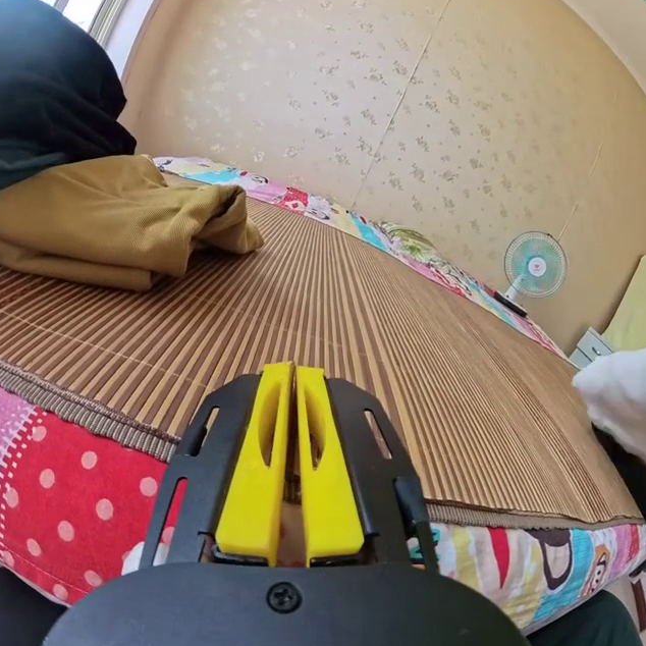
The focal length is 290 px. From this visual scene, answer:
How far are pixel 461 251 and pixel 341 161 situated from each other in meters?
1.117

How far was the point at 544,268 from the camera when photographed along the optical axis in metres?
1.715

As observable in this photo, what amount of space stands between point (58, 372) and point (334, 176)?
2121 millimetres

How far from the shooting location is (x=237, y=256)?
0.477 m

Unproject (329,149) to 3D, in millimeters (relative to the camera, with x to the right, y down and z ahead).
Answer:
(64, -1227, 1865)

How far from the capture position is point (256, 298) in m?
0.371

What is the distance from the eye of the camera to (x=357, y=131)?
180.1 centimetres

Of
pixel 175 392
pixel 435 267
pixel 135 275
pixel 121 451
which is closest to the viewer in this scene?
pixel 121 451

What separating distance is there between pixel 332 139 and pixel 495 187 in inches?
49.20

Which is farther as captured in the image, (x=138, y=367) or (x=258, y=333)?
(x=258, y=333)

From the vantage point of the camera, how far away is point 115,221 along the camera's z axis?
0.820ft

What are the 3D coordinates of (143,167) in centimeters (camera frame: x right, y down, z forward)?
(-33.1, -31.3, 44.9)

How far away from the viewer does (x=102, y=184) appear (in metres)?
0.312

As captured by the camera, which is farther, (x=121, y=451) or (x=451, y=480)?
(x=451, y=480)

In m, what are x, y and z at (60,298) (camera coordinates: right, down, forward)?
(-0.259, -0.038, 0.215)

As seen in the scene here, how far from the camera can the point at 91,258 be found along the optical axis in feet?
0.773

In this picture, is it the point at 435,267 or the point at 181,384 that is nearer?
the point at 181,384

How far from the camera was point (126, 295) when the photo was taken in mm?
263

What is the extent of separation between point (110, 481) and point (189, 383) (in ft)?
0.313

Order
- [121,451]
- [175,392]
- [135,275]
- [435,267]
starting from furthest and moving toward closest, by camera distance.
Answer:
[435,267] > [135,275] > [175,392] > [121,451]

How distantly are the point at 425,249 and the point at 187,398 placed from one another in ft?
5.730

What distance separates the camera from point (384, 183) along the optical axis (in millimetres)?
1964

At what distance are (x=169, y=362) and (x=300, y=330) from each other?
16.6 cm
